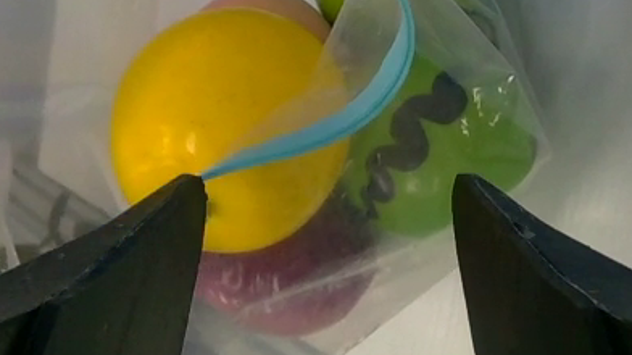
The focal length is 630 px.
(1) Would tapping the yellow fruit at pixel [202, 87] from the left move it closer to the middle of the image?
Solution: yes
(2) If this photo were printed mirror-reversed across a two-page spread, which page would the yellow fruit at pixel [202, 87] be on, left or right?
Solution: right
